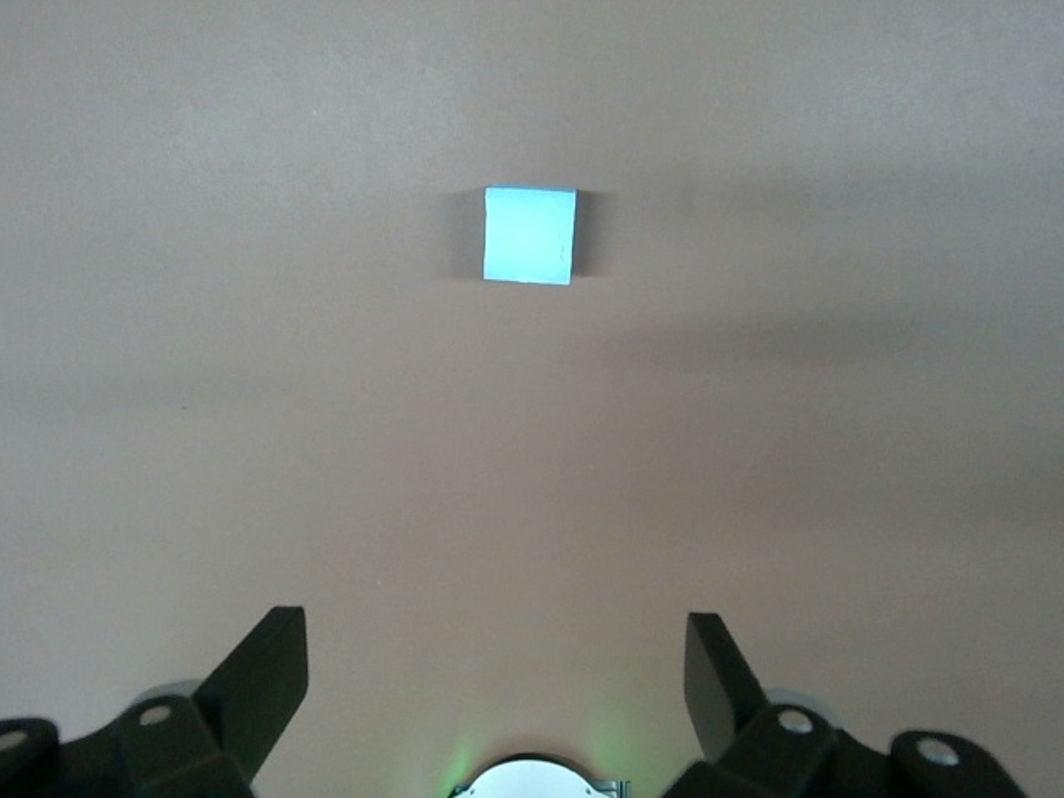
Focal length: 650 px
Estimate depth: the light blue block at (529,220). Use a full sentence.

The light blue block at (529,220) appears at a camera distance of 42.4cm.

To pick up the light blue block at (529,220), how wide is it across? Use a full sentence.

A grasp on the light blue block at (529,220) requires a jaw opening of about 5.7cm.

